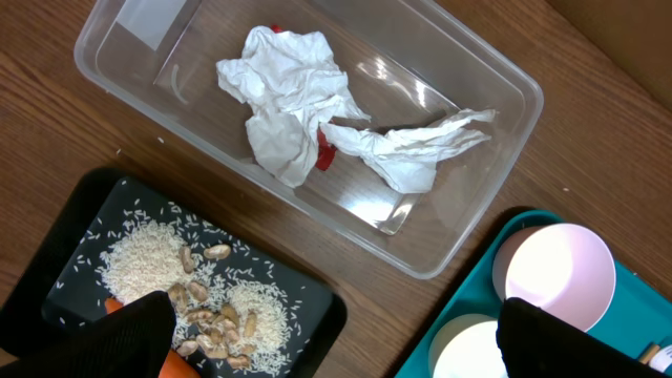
The distance from the fingertips to the black tray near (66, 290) is 14.1 inches.
